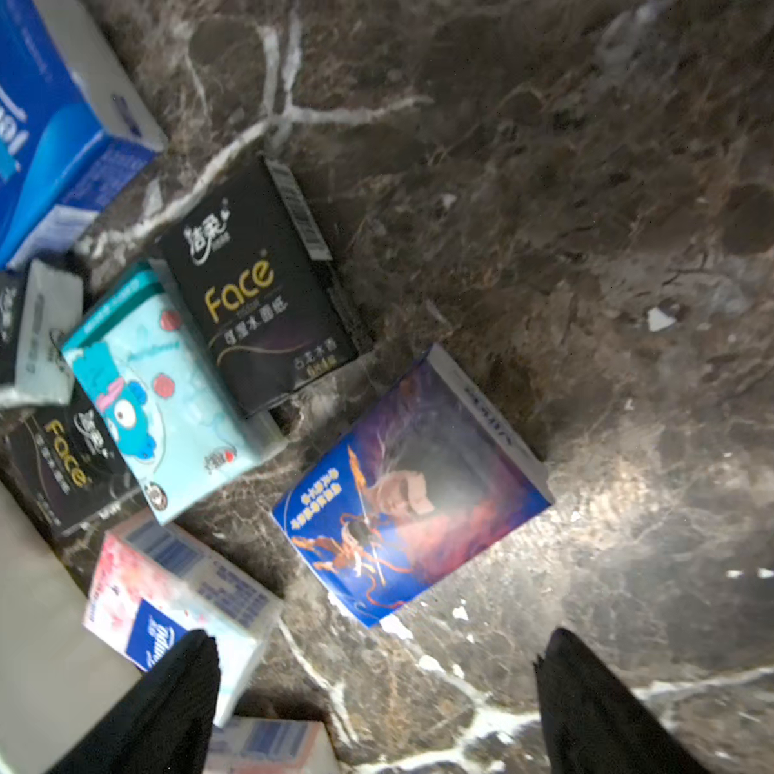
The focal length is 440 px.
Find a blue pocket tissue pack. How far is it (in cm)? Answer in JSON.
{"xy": [135, 353], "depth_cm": 14.9}
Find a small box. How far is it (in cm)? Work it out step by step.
Pixel: (166, 587)
Endpoints: (101, 553), (255, 667)
Apparent size = sqrt((255 - 101)**2 + (667 - 553)**2) = 192 px
True size ~ 7.5 cm
Distance from the camera = focal length * true size / apparent size = 440 * 7.5 / 192 = 17.2 cm
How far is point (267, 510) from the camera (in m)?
0.181
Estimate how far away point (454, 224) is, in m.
0.135
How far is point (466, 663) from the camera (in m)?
0.169
